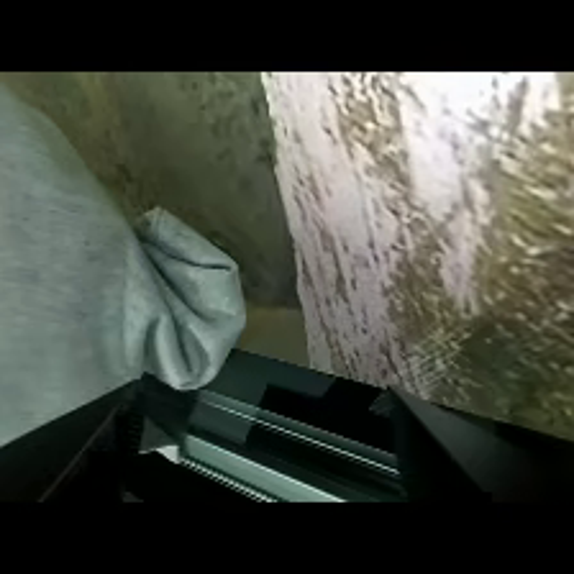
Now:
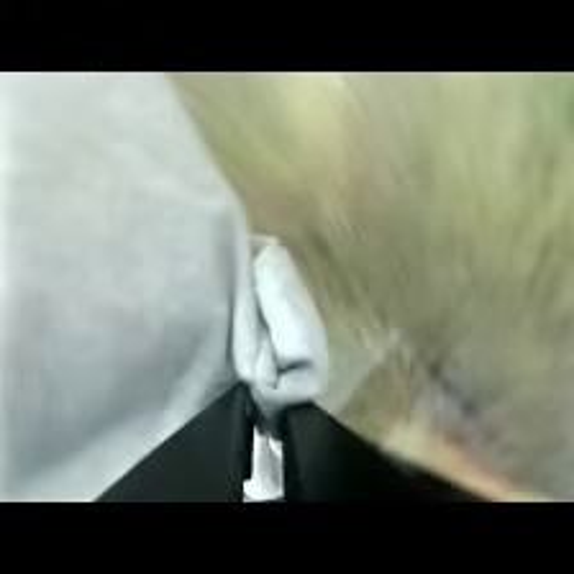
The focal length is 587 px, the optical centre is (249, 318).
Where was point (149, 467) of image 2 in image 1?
on the gripper
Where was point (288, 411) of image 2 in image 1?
on the gripper
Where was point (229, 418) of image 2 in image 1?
on the gripper
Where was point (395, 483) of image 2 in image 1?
on the gripper
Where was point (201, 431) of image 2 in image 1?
on the gripper
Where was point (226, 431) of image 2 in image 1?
on the gripper
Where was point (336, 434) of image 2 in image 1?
on the gripper
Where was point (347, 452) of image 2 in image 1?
on the gripper
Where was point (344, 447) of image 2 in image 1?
on the gripper
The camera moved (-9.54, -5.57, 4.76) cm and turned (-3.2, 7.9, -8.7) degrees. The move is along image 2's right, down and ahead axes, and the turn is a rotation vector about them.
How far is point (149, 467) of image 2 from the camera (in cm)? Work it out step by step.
Match in image 1: it moves with the camera, so can't triangulate
Depth ~ 11.0 cm
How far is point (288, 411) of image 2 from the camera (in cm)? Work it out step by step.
Match in image 1: it moves with the camera, so can't triangulate
Depth ~ 14.3 cm
